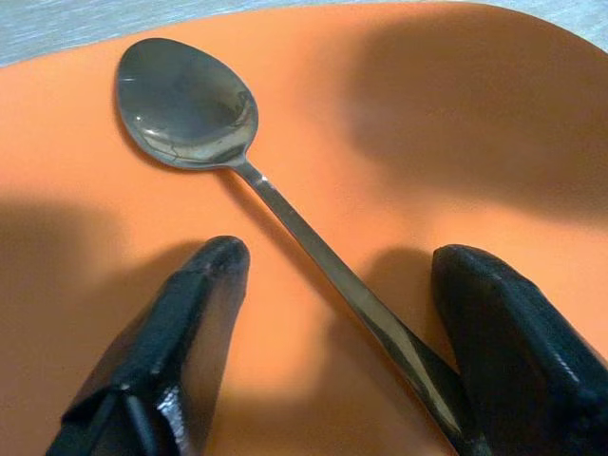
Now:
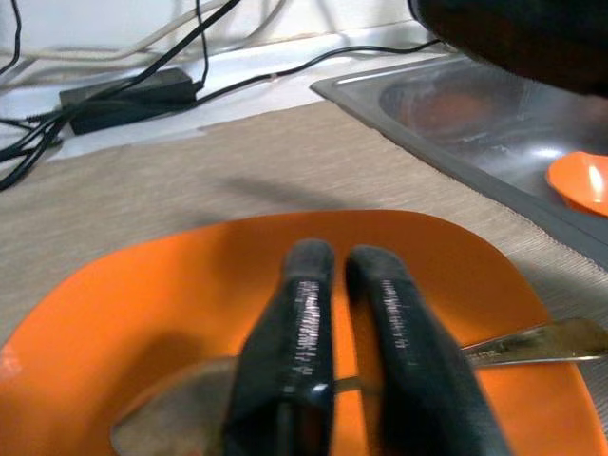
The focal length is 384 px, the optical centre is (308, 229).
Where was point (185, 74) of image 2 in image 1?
out of view
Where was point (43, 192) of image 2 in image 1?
out of view
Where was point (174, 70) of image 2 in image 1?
out of view
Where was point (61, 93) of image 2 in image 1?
out of view
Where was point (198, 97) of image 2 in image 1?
out of view
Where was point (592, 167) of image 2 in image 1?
out of view
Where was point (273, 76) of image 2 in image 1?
out of view
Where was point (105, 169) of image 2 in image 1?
out of view
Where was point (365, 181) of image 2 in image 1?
out of view
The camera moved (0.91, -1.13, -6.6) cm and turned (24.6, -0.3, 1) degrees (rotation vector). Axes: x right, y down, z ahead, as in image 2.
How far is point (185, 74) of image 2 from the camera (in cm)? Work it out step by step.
In image 1: out of view, so can't triangulate
Depth: about 42.6 cm
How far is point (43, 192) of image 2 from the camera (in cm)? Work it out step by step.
In image 1: out of view, so can't triangulate
Depth: about 29.9 cm
